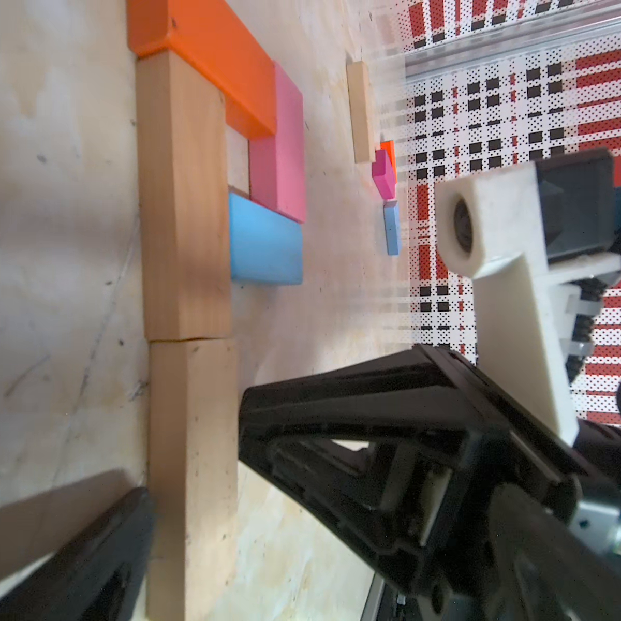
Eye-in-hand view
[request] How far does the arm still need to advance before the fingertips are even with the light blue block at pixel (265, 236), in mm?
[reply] Roughly 72 millimeters
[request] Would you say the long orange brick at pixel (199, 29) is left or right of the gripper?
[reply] Left
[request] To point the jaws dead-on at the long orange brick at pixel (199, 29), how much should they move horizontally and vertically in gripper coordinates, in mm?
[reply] Left 36 millimeters and up 110 millimeters
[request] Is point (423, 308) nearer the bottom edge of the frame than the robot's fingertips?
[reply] No
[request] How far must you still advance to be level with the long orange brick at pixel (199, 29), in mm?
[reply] Roughly 64 millimeters
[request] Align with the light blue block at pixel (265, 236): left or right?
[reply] Left
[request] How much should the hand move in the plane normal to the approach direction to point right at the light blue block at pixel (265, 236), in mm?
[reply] Left 22 millimeters and up 49 millimeters
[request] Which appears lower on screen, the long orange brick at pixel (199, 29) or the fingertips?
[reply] The fingertips
